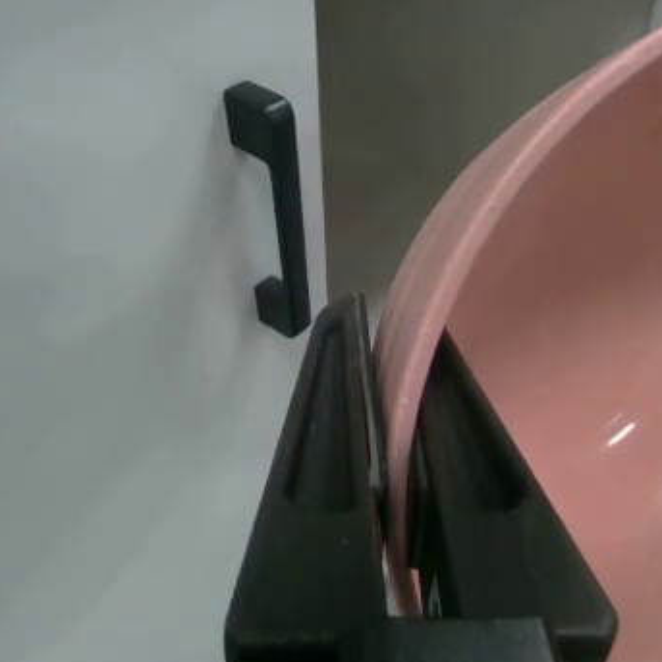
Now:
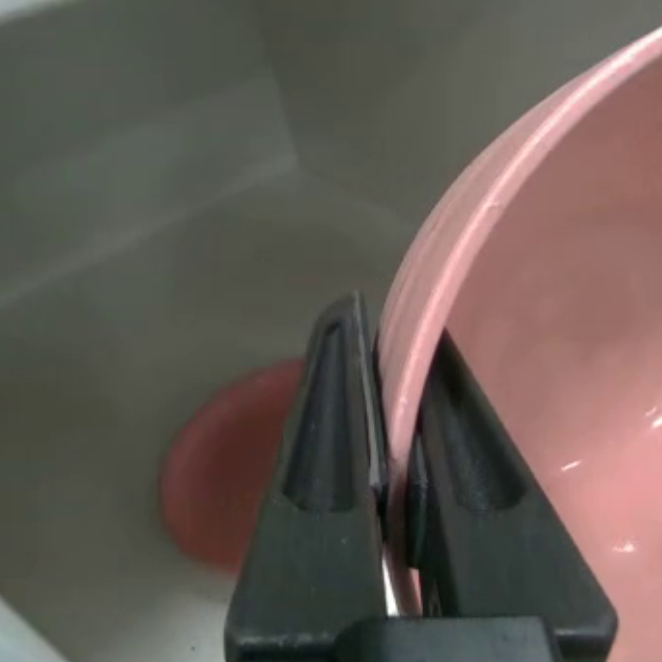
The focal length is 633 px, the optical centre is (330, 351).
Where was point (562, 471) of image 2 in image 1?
hidden
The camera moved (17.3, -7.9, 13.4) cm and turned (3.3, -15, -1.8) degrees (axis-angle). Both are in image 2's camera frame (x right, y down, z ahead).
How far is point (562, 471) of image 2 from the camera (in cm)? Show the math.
Same point in image 1: hidden, so can't triangulate
Depth ≈ 15.8 cm
